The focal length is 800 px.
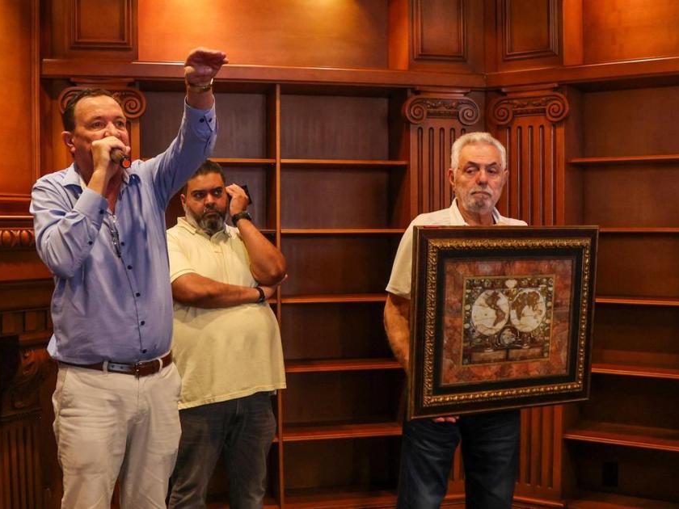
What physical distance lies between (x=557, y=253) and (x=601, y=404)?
196 centimetres

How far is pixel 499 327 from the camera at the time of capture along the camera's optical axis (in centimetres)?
233

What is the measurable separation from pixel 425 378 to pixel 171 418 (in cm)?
70

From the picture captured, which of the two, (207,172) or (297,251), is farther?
(297,251)

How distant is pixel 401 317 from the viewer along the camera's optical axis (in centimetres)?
249

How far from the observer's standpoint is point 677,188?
3904 millimetres

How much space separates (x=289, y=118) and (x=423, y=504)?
7.59 feet

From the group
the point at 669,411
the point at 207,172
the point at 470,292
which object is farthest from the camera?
the point at 669,411

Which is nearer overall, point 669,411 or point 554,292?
point 554,292

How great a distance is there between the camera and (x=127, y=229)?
2.04 meters

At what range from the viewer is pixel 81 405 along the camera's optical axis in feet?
6.45

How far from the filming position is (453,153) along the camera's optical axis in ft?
8.53

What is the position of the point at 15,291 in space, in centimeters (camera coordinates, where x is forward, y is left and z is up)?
(314, 125, -14)

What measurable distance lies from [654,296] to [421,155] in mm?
1350

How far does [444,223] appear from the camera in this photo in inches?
99.8

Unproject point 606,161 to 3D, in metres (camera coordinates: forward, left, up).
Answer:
(3.90, -1.31, 0.45)

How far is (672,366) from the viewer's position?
12.8ft

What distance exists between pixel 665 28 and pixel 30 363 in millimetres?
3291

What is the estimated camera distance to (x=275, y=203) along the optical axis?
153 inches

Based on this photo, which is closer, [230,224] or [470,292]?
[470,292]

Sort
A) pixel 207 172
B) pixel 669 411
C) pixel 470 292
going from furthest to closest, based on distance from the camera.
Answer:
pixel 669 411, pixel 207 172, pixel 470 292

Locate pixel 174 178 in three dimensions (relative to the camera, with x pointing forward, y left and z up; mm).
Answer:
(2172, 445, 206)

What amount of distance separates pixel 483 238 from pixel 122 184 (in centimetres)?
100
